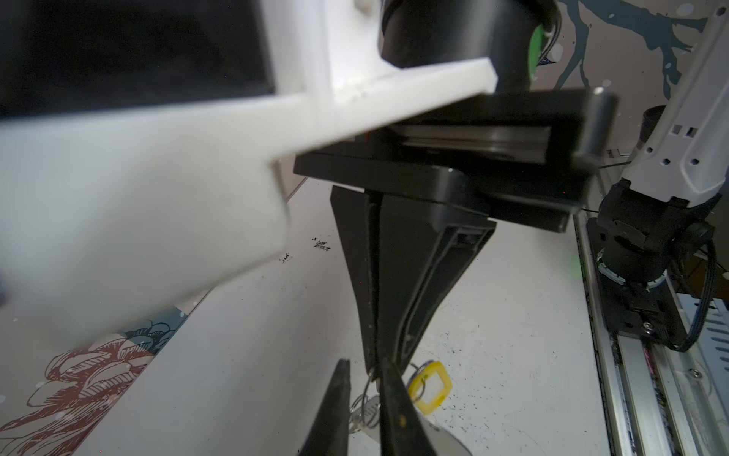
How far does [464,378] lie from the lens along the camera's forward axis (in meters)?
0.342

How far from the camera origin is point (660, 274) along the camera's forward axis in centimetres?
33.8

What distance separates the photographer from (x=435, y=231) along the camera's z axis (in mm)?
72

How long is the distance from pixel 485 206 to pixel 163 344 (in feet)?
2.345

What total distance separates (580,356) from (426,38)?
413mm

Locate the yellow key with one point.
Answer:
(430, 388)

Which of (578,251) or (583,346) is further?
(578,251)

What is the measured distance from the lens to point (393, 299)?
0.090 meters

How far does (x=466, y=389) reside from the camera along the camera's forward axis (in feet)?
1.089

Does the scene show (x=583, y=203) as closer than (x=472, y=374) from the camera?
Yes

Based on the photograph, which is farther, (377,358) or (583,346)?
(583,346)

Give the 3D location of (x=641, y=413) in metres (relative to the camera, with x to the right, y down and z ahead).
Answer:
(0.299, 0.192, 0.275)

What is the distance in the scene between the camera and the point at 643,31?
0.425 meters

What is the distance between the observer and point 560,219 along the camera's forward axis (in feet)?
0.298

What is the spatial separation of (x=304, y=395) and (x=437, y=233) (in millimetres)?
407

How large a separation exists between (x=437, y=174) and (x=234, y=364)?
51.9cm

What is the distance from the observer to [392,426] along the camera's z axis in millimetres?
65

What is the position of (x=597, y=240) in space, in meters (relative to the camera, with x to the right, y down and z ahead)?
(0.379, 0.027, 0.414)
